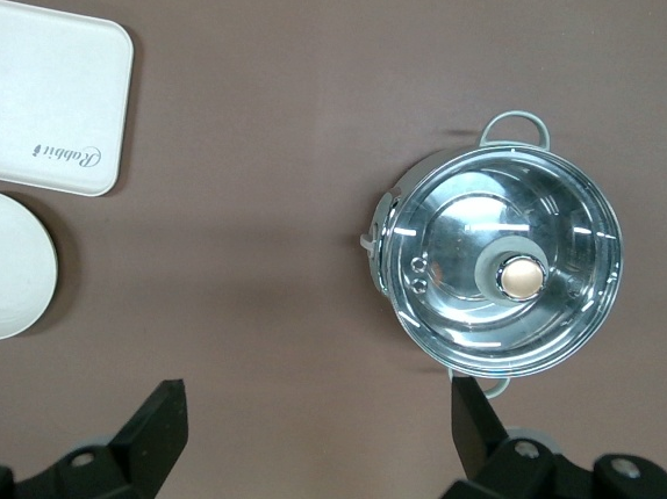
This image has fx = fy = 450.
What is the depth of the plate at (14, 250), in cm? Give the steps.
True size ~ 17.3 cm
Opposite edges: (15, 201), (15, 333)
Size in the image = 333 - 201 = 132 px
Depth = focal length * true size / size in the image = 450 * 17.3 / 132 = 59.0 cm
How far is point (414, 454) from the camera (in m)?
0.619
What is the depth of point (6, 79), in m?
0.565
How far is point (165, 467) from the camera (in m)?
0.131
